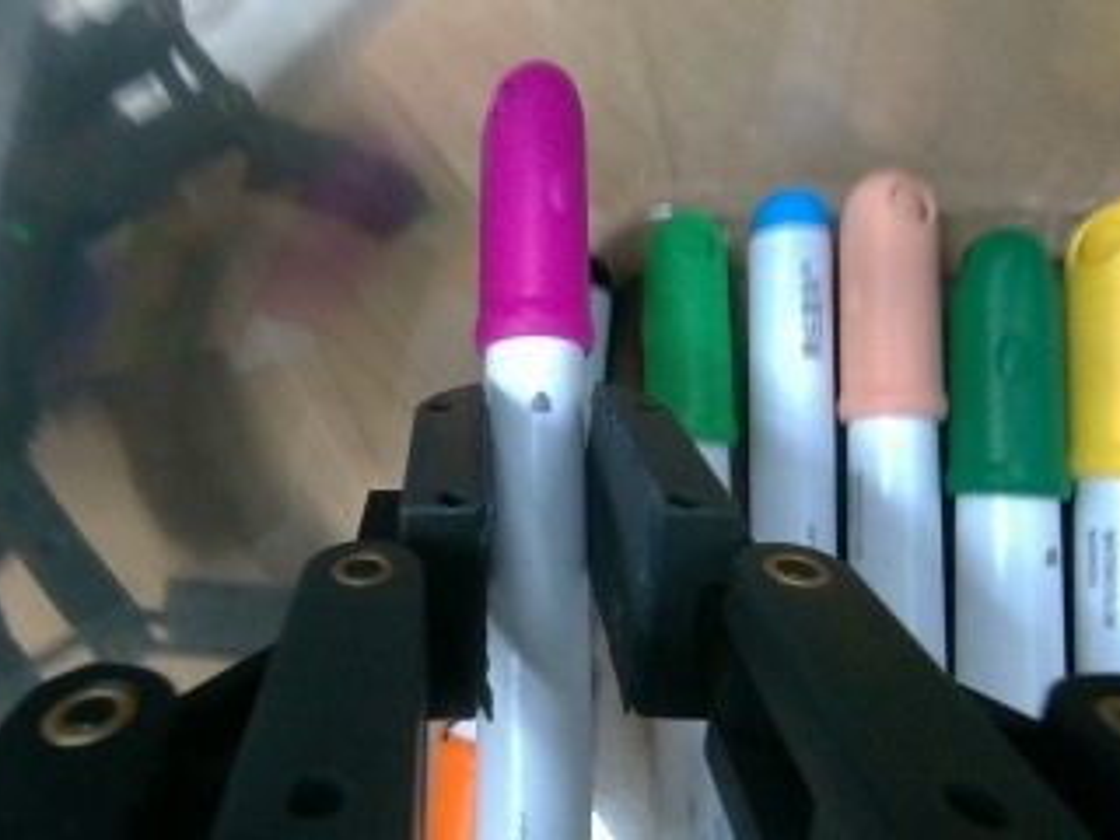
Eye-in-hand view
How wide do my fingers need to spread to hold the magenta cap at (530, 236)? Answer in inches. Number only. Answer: 0.7
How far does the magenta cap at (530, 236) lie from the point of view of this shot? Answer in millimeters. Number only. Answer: 116
